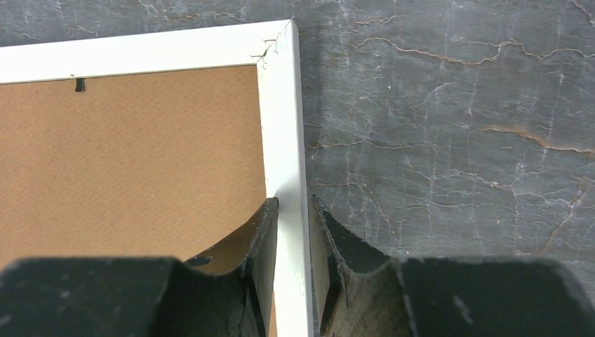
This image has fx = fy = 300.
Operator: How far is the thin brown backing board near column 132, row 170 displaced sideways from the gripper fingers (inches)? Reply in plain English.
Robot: For the fingers to line up with the thin brown backing board near column 132, row 170, the hand should shift 3.5 inches to the left.
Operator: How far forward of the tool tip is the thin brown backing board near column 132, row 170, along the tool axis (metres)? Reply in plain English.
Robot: The fingertips would come level with the thin brown backing board near column 132, row 170 after a forward move of 0.023 metres.
